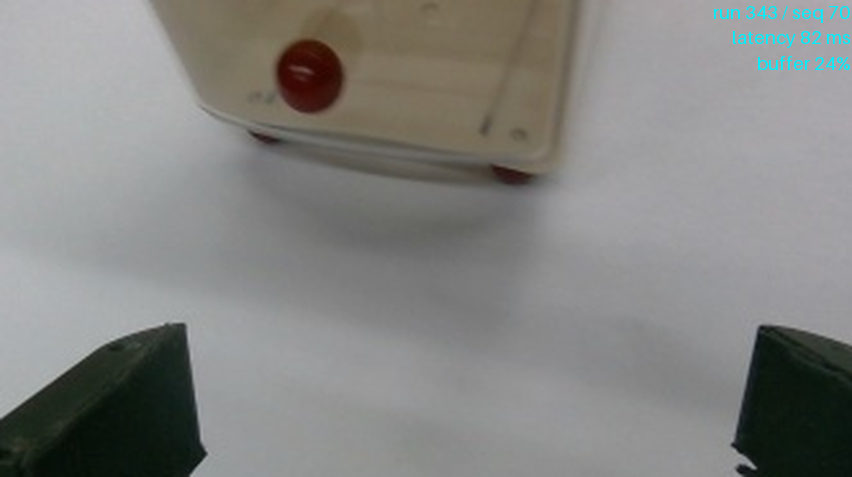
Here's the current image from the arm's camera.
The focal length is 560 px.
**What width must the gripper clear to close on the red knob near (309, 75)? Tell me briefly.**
Looks like 0.020m.

